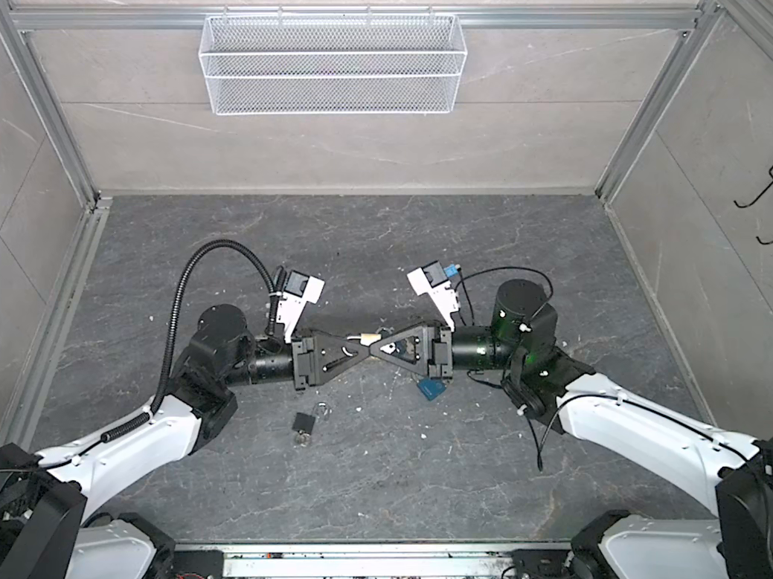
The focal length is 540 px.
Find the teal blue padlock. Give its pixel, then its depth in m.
(430, 389), 0.919 m
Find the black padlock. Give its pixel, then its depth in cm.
(303, 423), 89.1 cm
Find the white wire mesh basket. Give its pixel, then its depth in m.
(242, 74), 0.956 m
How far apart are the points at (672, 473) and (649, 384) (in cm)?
50.6
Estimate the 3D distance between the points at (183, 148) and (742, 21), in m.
1.008
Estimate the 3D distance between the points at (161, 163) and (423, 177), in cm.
59.2
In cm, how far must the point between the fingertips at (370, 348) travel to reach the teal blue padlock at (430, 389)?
25.6
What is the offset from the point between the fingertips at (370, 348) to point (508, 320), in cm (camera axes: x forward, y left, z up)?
-8.7, -15.3, 5.0
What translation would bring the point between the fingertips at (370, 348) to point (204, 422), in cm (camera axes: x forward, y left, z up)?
-10.4, 19.8, -6.3
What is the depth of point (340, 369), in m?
0.700
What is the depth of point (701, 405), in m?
0.970
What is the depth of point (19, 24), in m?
0.932
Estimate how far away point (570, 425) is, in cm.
60.0
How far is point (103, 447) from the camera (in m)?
0.506
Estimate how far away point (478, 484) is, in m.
0.836
